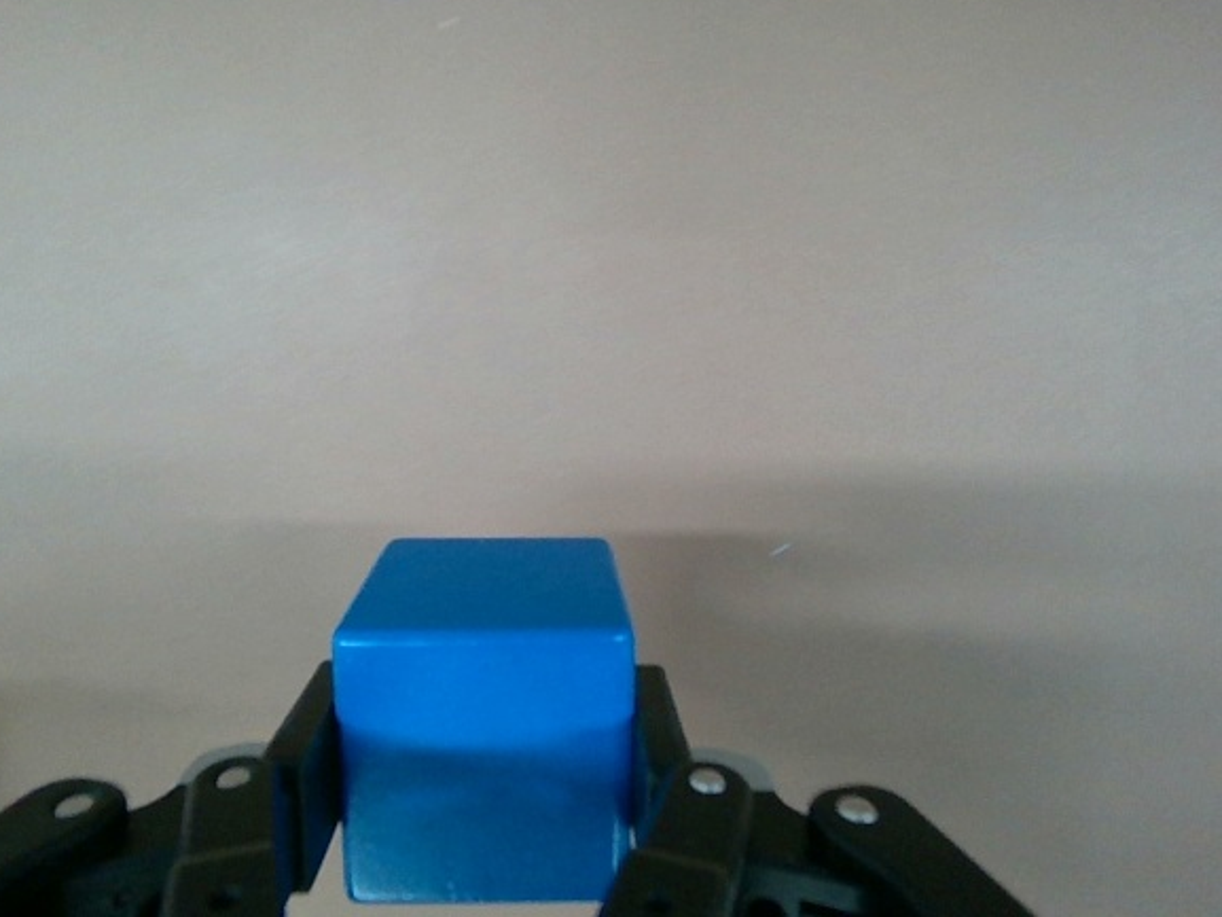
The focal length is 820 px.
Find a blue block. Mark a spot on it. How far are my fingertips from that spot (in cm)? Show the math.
Where the fingertips would meet: pixel (497, 710), depth: about 16.4 cm
Blue block: pixel (483, 651), depth: about 12.9 cm
Forward = object depth - fingertip depth = 12.9 - 16.4 = -3.5 cm
Right of the fingertips: about 0.0 cm
Down from the fingertips: about -2.2 cm
Total distance = sqrt(forward^2 + right^2 + down^2) = sqrt((-3.5)^2 + 0.0^2 + (-2.2)^2) = 4.1 cm
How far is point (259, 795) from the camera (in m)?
0.111
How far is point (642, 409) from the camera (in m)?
0.281
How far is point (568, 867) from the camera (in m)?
0.134
